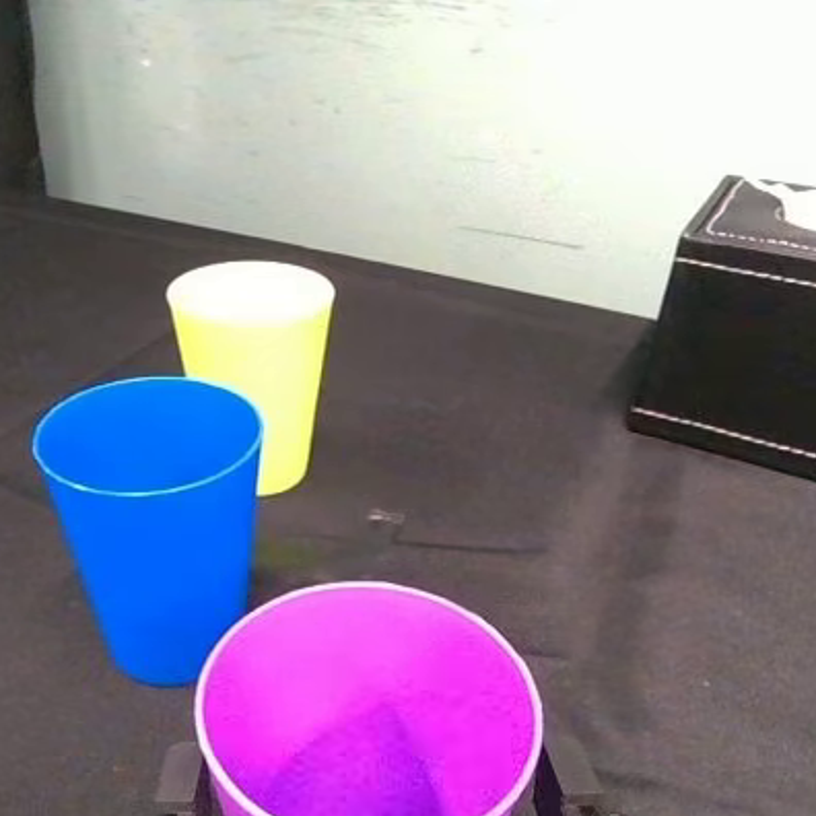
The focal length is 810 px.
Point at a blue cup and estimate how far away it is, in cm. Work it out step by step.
Position in the image: (145, 460)
Edge pixels: (147, 378), (147, 683)
Size in pixels = 683 - 378 = 305 px
Actual size: about 9.5 cm
Depth = focal length * actual size / size in pixels = 810 * 9.5 / 305 = 25.2 cm
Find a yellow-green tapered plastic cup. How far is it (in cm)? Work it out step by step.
Position in the image: (252, 322)
Edge pixels: (183, 365), (318, 385)
Size in pixels = sqrt((318 - 183)^2 + (385 - 365)^2) = 136 px
Actual size: about 5.2 cm
Depth = focal length * actual size / size in pixels = 810 * 5.2 / 136 = 31.0 cm
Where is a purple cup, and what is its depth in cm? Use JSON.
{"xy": [369, 718], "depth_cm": 18.5}
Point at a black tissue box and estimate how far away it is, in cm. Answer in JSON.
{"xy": [810, 353], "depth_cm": 33.4}
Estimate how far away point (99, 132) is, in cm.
97.3
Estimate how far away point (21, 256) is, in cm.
57.6
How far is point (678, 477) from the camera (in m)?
0.361
